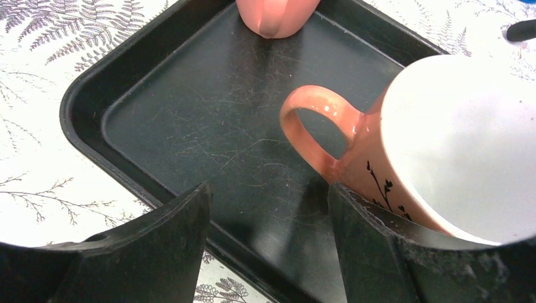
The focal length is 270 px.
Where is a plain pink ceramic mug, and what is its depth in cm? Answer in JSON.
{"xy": [274, 18], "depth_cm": 16.3}
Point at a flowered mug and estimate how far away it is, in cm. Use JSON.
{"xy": [454, 197], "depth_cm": 14.0}
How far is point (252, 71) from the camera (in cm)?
22.6
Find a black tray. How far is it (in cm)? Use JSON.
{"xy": [170, 110], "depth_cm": 20.3}
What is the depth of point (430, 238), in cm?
7.1
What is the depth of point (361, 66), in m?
0.24
